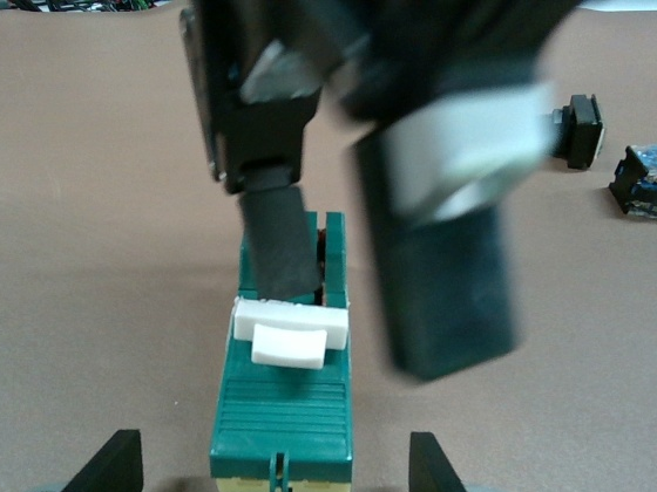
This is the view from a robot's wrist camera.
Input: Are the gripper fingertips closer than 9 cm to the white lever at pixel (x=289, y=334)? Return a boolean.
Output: True
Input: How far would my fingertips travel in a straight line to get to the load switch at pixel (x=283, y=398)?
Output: About 1.3 in.
